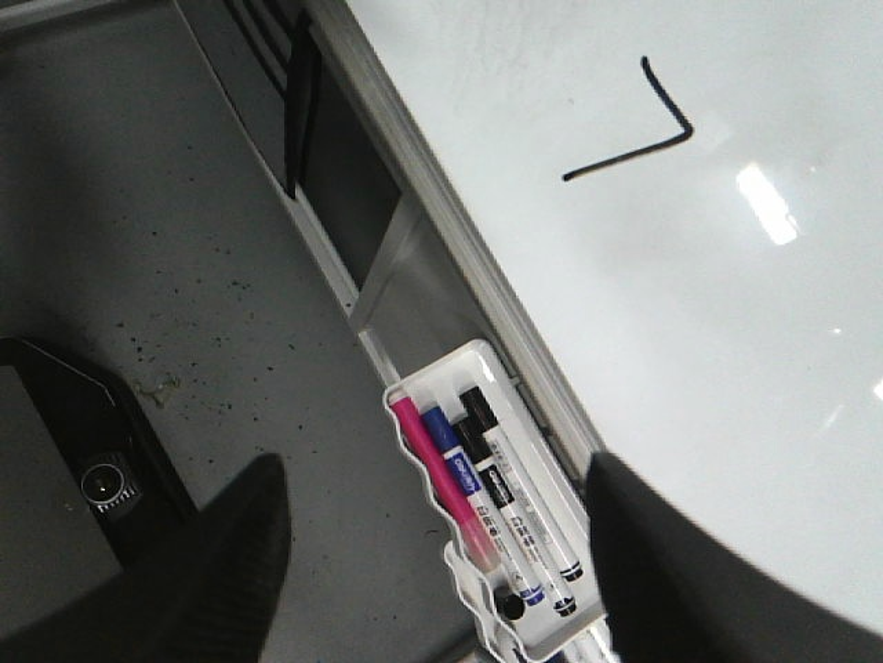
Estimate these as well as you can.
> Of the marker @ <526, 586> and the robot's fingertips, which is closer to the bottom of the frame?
the marker @ <526, 586>
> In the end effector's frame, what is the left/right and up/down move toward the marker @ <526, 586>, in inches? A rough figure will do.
right 2 and down 10
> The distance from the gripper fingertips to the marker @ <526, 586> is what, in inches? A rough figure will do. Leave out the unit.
14
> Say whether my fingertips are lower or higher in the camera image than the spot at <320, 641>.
higher
